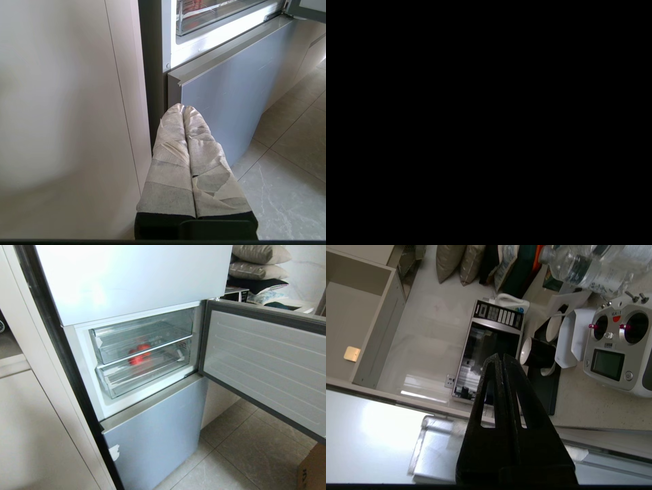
How far from the camera would you say the spot at pixel <432, 305> is?
144.9 centimetres

How far from the camera would you say the spot at pixel <496, 337> is?
108.2 centimetres

How far from the camera would you say the remote controller located at <631, 343> is?
35.4 centimetres

How far from the camera would you say the black cup located at <538, 351> is?
69.1 centimetres

How far from the camera would you say the spot at pixel <443, 332> is?
142.9 centimetres

How far from the camera would you say the spot at pixel <552, 356> is?
70.3 centimetres

For this image, determine the depth of the spot at pixel <587, 282>.
45.7 centimetres

How far away from the viewer does the spot at pixel <335, 314> sit?
126.1 centimetres

